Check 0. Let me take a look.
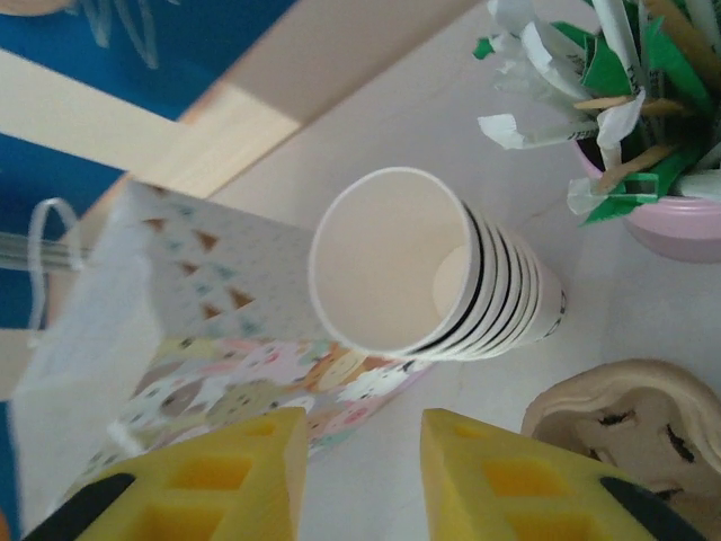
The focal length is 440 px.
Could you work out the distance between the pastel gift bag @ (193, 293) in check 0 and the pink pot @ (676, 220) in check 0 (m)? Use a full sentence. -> The Euclidean distance from the pastel gift bag @ (193, 293) in check 0 to the pink pot @ (676, 220) in check 0 measures 0.24 meters.
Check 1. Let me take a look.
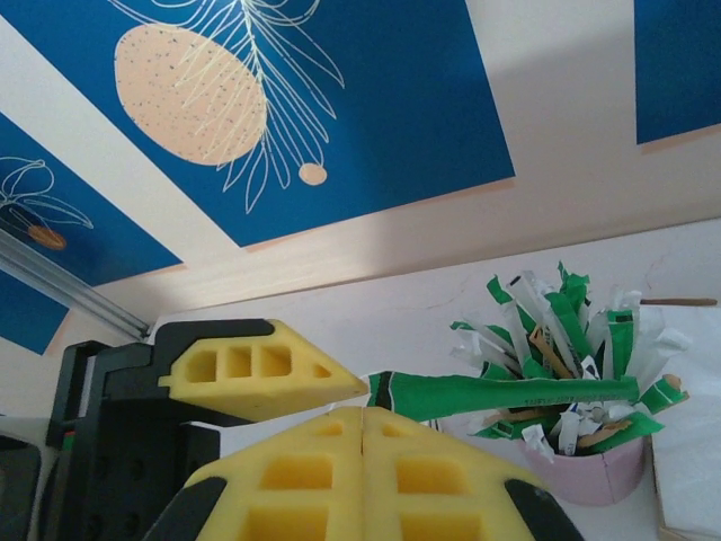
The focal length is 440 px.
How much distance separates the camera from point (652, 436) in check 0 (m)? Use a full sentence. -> Along the camera's viewing axis, point (652, 436) in check 0 is 0.26 meters out.
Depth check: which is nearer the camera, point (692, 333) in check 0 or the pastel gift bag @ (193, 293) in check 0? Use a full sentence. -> Between point (692, 333) in check 0 and the pastel gift bag @ (193, 293) in check 0, the one that comes first in depth is the pastel gift bag @ (193, 293) in check 0.
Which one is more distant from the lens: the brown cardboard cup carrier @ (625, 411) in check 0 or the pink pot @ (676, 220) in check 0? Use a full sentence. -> Comparing the pink pot @ (676, 220) in check 0 and the brown cardboard cup carrier @ (625, 411) in check 0, the more distant object is the brown cardboard cup carrier.
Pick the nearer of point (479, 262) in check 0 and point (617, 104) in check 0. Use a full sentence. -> The nearer to the camera, of point (479, 262) in check 0 and point (617, 104) in check 0, is point (617, 104) in check 0.
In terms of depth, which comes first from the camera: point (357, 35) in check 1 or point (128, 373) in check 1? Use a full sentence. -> Between point (357, 35) in check 1 and point (128, 373) in check 1, the lens is nearest to point (128, 373) in check 1.
